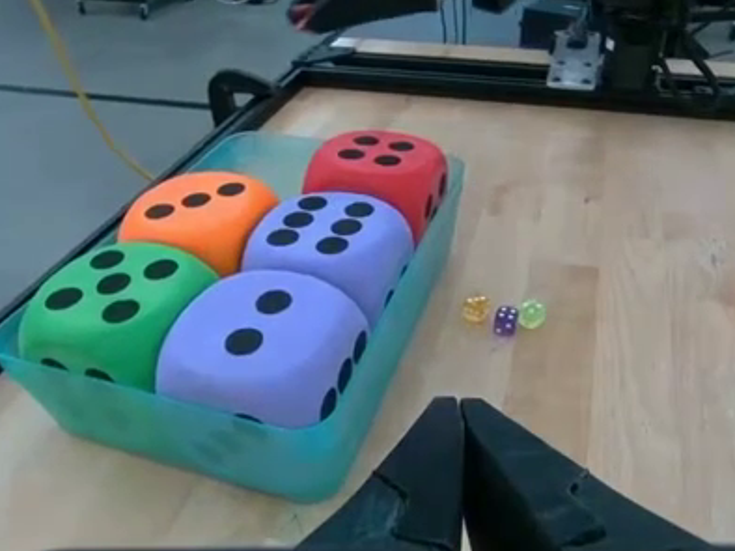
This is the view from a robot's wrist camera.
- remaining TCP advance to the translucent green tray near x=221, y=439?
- 0.13 m
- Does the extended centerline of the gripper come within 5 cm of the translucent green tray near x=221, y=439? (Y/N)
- N
